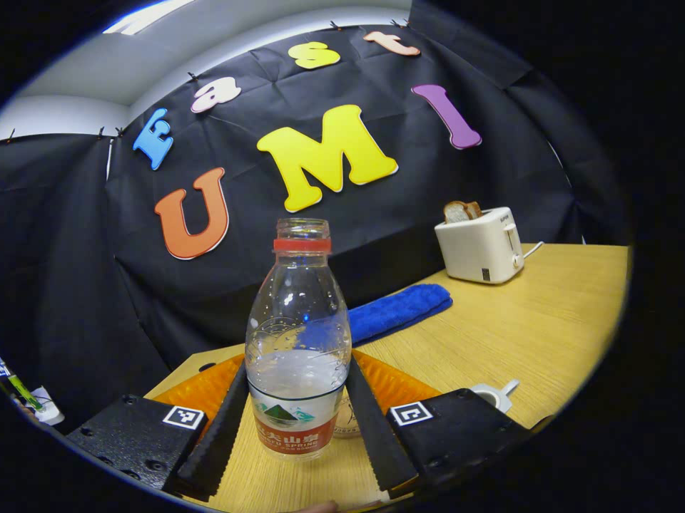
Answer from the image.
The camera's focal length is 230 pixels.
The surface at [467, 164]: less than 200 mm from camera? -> no
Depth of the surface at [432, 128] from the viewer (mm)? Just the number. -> 566
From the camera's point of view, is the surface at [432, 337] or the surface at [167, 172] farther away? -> surface at [167, 172]
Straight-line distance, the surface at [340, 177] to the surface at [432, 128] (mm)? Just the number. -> 370
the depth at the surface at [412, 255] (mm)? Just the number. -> 583
